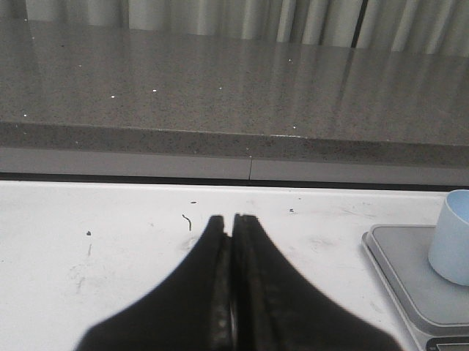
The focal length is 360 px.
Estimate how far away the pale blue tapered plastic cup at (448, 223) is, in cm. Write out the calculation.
True size ≈ 9.5 cm
Edge pixels: (448, 192), (448, 280)
Size in the image = 280 − 192 = 88 px
Distance from the camera = focal length × true size ÷ size in the image = 360 × 9.5 ÷ 88 = 38.9 cm
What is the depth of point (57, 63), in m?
0.71
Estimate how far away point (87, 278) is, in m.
0.40
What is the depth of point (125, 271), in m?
0.41
